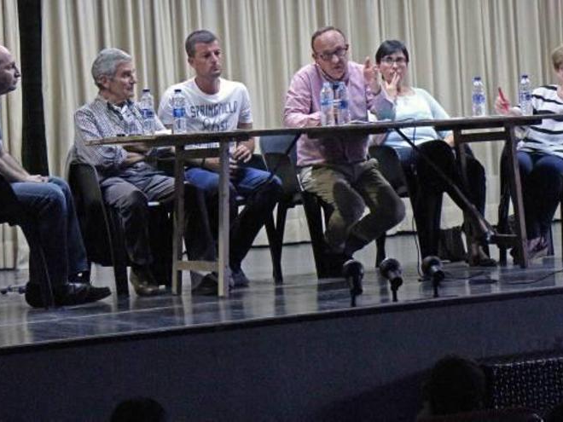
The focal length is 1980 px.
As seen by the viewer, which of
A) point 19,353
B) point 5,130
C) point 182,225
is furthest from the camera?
point 5,130

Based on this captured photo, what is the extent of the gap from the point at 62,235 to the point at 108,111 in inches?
41.5

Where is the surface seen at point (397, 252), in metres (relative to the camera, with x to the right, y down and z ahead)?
(0.64, 0.23, 10.83)

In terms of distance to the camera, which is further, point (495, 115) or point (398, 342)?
point (495, 115)

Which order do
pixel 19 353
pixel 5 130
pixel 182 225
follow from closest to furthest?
1. pixel 19 353
2. pixel 182 225
3. pixel 5 130

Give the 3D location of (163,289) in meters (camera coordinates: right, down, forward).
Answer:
(-0.48, 0.32, 8.08)

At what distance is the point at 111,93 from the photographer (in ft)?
26.8

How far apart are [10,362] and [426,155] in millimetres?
3609

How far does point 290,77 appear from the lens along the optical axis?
13299 mm

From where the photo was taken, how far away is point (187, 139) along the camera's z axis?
7.15 metres

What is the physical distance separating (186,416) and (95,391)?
0.29 meters

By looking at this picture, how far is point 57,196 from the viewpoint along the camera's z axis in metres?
7.17

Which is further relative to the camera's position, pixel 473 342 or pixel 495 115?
pixel 495 115

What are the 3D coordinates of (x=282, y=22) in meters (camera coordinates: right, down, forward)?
(0.01, -1.26, 13.25)

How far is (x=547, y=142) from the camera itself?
8.99m

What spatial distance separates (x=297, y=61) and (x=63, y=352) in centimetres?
811

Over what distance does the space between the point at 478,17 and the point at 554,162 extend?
18.7ft

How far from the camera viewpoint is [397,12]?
45.6ft

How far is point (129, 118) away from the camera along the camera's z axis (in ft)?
26.9

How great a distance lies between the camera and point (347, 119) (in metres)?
8.03

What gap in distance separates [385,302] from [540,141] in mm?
3016

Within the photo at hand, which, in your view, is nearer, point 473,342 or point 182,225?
point 473,342

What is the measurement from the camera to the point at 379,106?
28.0 ft
